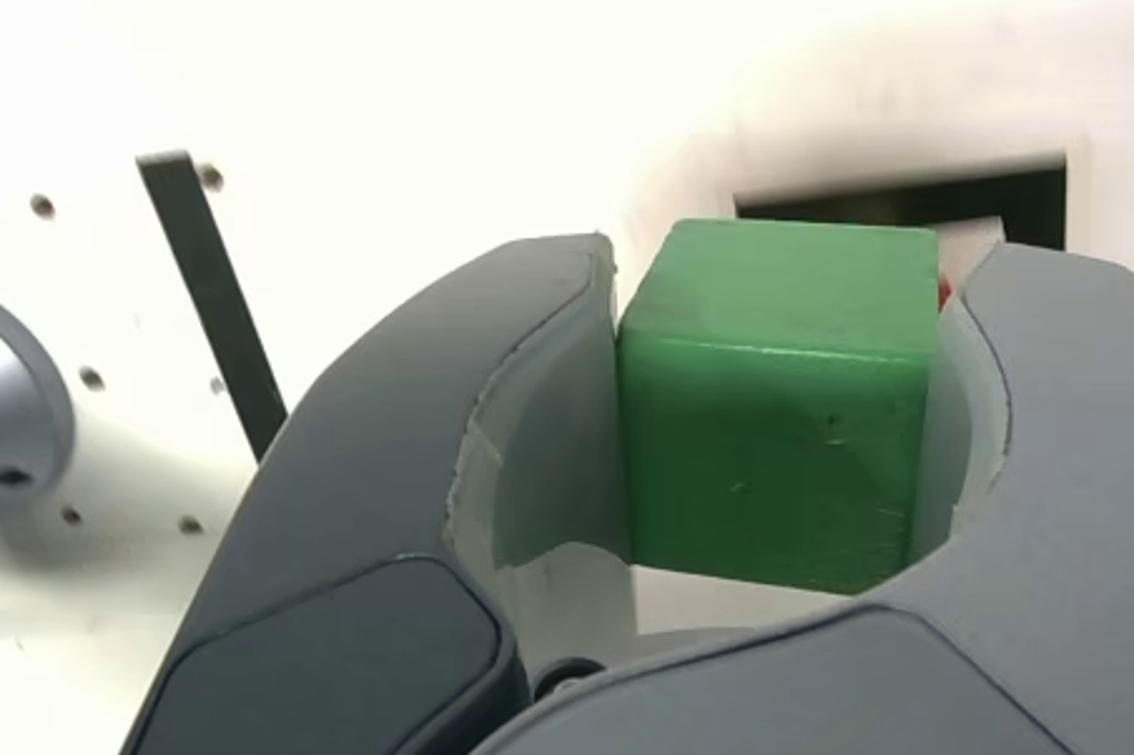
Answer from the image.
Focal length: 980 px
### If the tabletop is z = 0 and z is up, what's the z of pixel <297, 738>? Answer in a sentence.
Relative to the tabletop, the height of pixel <297, 738> is 0.249 m.

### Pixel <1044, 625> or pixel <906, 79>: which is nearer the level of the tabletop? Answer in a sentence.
Of pixel <1044, 625> and pixel <906, 79>, pixel <906, 79> is lower.

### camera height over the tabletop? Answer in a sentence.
The lens's height over the tabletop is 0.292 m.

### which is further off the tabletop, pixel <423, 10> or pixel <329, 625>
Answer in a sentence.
Of pixel <423, 10> and pixel <329, 625>, pixel <329, 625> is higher.

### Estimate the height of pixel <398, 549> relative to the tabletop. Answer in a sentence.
Pixel <398, 549> is 0.233 m above the tabletop.

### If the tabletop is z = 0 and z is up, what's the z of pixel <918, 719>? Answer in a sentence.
Measured up from the tabletop, pixel <918, 719> is at 0.250 m.

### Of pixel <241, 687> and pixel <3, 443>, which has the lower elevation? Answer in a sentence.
Of pixel <241, 687> and pixel <3, 443>, pixel <3, 443> is lower.

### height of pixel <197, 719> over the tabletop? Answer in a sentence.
Pixel <197, 719> is 0.248 m above the tabletop.

